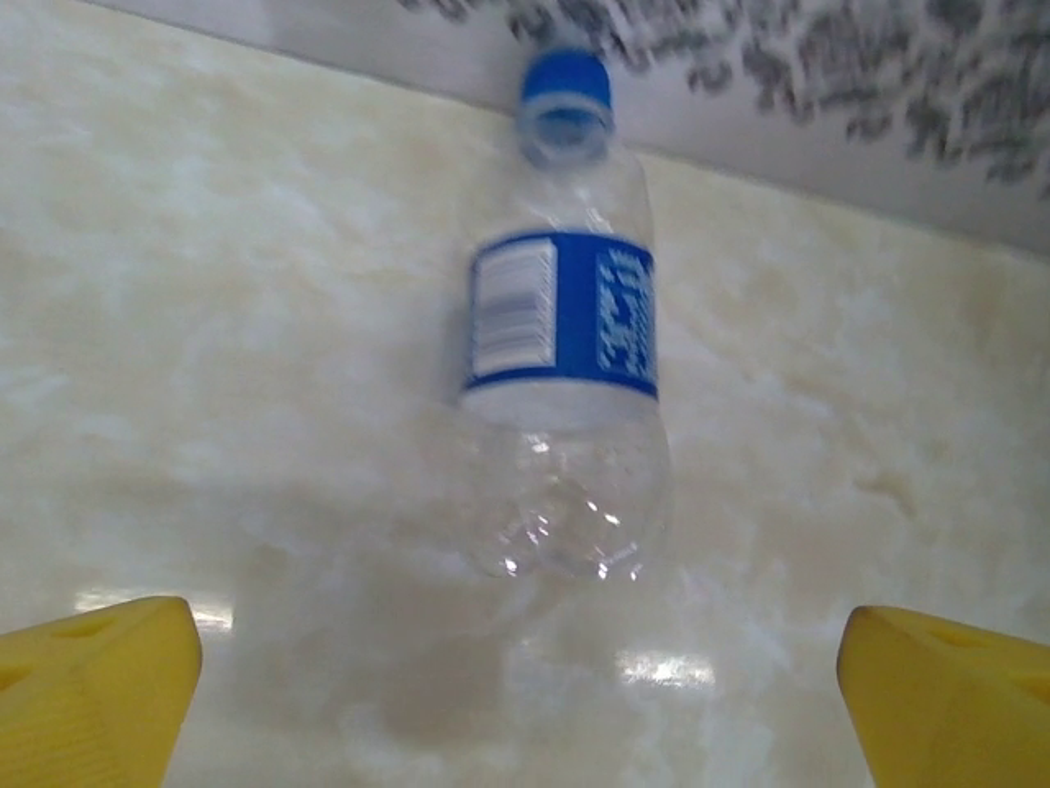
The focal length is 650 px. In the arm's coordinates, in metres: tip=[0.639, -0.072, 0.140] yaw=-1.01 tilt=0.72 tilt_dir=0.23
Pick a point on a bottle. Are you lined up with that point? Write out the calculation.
Bottle: at (584, 524)
Where the gripper would land if lowered straight down: (420, 586)
Gap right in the image ≈ 0.054 m
Gap up in the image ≈ 0.019 m
Image right, in the arm's axes = (cos(yaw), sin(yaw)) = (cos(-1.01), sin(-1.01)) = (0.532, -0.847)
Image up, in the arm's axes = (-sin(yaw), cos(yaw)) = (0.847, 0.532)
Move = gap right × image right + gap up × image up = 0.054 × (0.532, -0.847) + 0.019 × (0.847, 0.532) = (0.045, -0.036) m
Target = tip + move = (0.639, -0.072) + (0.045, -0.036) = (0.684, -0.108) m
Distance to move = √(0.045² + (-0.036)²) = 0.058 m
Lined up (within 0.02 m)? 0.058 ≥ 0.02, so no
